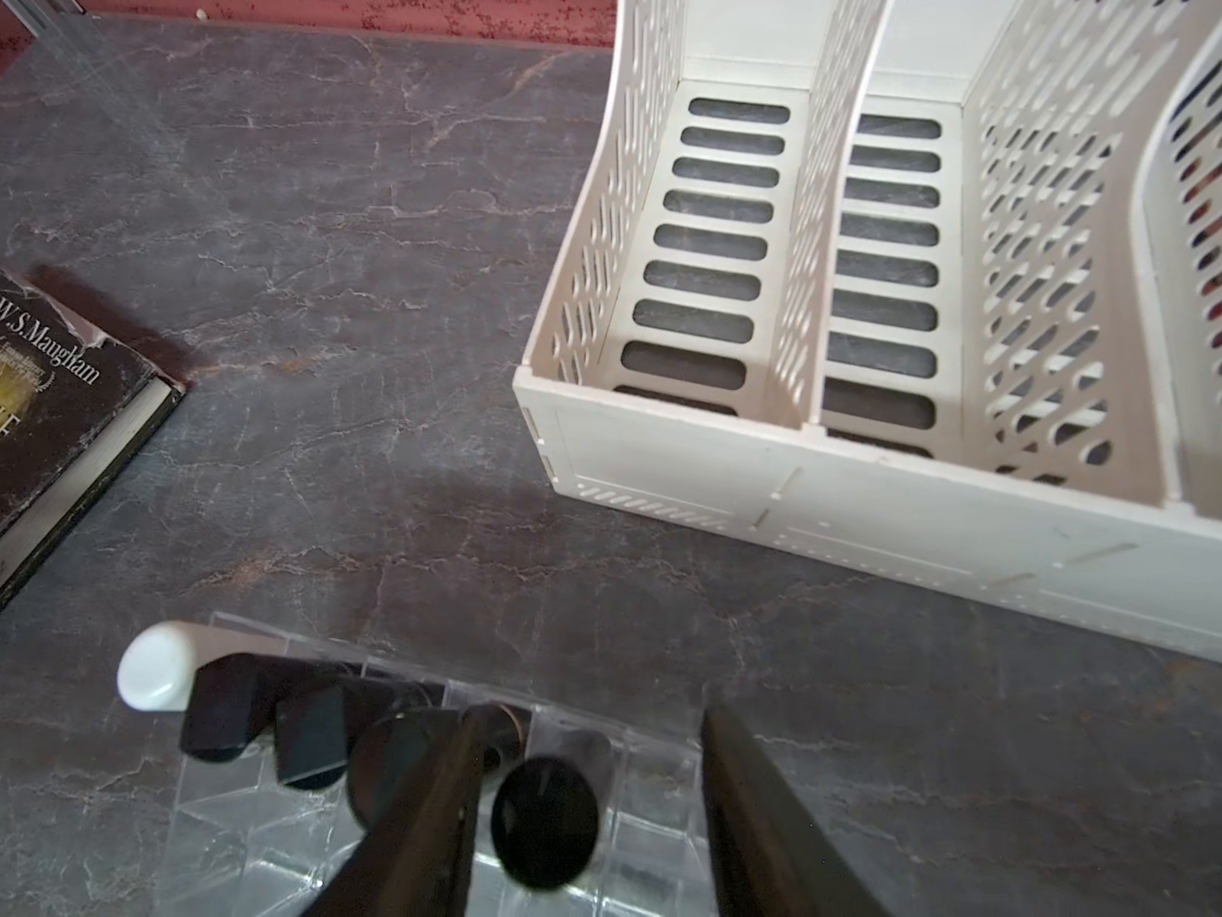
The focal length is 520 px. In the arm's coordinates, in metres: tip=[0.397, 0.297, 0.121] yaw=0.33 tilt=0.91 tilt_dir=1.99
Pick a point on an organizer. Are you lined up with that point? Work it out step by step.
Organizer: pixel (931, 326)
Going straight down, the gripper lands at: (619, 727)
Error right in the image ≈ 0.147 m
Error up in the image ≈ 0.156 m
Image right, in the arm's axes = (cos(yaw), sin(yaw)) = (cos(0.33), sin(0.33)) = (0.946, 0.324)
Image up, in the arm's axes = (-sin(yaw), cos(yaw)) = (-0.324, 0.946)
Move = error right · image right + error up · image up = 0.147 · (0.946, 0.324) + 0.156 · (-0.324, 0.946) = (0.089, 0.195) m
Goal = tip + move = (0.397, 0.297) + (0.089, 0.195) = (0.486, 0.492) m
Length of the move = √(0.089² + 0.195²) = 0.214 m
Lined up (within 0.02 m)? 0.214 ≥ 0.02, so no
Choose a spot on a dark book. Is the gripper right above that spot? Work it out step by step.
Dark book: pixel (14, 406)
Going straight down, the gripper lands at: (619, 727)
Error right in the image ≈ -0.288 m
Error up in the image ≈ 0.126 m
Image right, in the arm's axes = (cos(yaw), sin(yaw)) = (cos(0.33), sin(0.33)) = (0.946, 0.324)
Image up, in the arm's axes = (-sin(yaw), cos(yaw)) = (-0.324, 0.946)
Move = error right · image right + error up · image up = -0.288 · (0.946, 0.324) + 0.126 · (-0.324, 0.946) = (-0.313, 0.026) m
Goal = tip + move = (0.397, 0.297) + (-0.313, 0.026) = (0.084, 0.323) m
Length of the move = √((-0.313)² + 0.026²) = 0.314 m
Lined up (within 0.02 m)? 0.314 ≥ 0.02, so no
